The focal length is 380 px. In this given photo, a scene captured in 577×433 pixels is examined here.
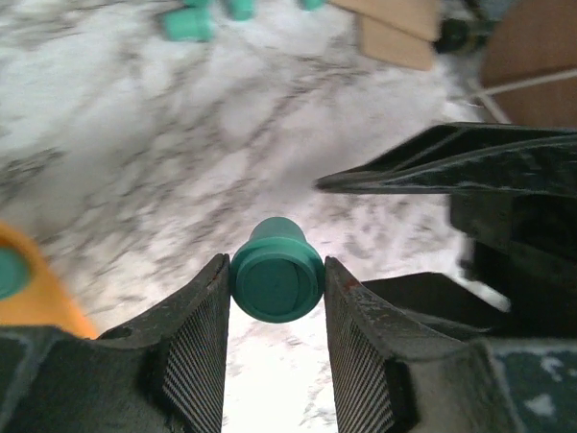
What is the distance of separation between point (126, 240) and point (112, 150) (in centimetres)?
8.3

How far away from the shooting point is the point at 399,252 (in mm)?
409

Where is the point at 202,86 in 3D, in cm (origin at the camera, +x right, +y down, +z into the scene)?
(-8.7, -13.0, 37.6)

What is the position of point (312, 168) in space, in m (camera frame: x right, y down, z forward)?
(0.025, -0.050, 0.396)

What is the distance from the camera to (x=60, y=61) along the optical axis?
0.335 meters

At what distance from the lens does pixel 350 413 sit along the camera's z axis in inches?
3.49

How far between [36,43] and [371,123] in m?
0.341

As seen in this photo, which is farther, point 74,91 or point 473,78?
point 473,78

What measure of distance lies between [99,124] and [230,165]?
123 millimetres

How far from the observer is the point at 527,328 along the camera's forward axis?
17.2cm

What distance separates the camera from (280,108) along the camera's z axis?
1.313 ft

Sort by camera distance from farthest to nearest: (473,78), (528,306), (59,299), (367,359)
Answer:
(473,78), (59,299), (528,306), (367,359)

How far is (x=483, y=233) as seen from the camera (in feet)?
0.628

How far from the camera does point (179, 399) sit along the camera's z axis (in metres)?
0.072

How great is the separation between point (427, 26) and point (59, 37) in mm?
418

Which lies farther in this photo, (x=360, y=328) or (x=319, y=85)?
(x=319, y=85)

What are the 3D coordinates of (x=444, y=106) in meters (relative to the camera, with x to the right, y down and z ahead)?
(0.198, -0.141, 0.480)

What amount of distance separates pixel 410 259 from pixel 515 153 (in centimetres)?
28.4

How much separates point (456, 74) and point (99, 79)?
43.2cm

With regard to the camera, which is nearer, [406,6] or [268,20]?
[268,20]

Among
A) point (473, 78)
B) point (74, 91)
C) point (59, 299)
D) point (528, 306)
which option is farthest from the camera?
point (473, 78)

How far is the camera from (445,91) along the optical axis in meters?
0.487

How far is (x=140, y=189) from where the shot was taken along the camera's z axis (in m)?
0.334
